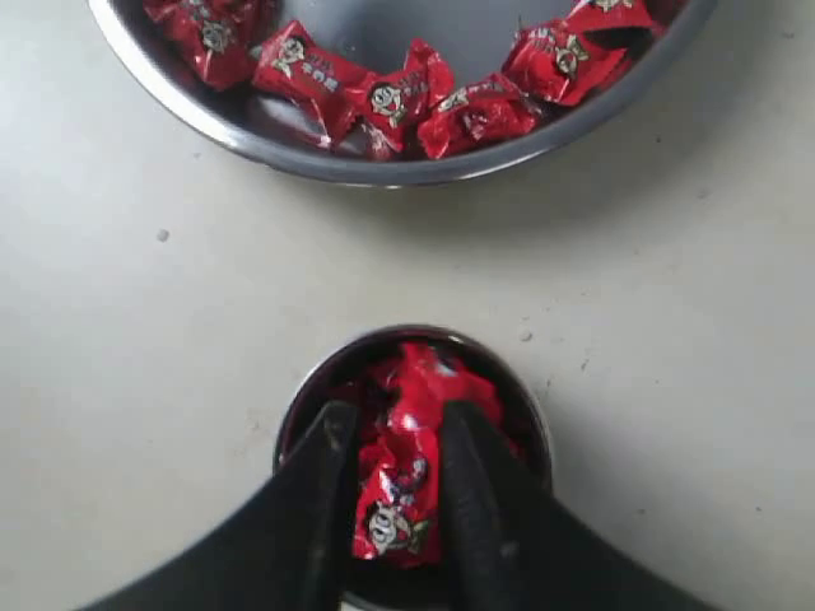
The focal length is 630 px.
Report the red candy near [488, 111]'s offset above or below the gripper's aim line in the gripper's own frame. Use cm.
Up by 5.0 centimeters.
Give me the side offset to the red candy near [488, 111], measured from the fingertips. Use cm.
Right by 3.0 centimeters.
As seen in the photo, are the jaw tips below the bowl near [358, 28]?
Yep.
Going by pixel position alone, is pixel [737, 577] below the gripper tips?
Yep.
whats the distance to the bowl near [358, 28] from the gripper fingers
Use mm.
181 millimeters.
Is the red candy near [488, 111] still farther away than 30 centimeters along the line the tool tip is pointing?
Nope.
